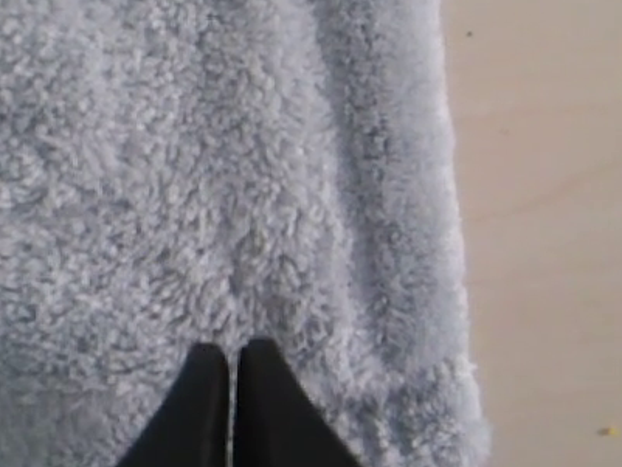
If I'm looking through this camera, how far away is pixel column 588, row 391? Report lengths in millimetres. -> Somewhere near 178 mm.
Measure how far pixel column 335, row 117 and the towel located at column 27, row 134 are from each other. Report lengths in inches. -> Looks like 2.5 in.
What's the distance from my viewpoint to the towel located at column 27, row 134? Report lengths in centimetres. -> I'd estimate 14.9 cm.
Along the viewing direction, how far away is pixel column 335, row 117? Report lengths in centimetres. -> Somewhere near 15.5 cm.
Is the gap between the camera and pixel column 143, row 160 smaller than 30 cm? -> Yes
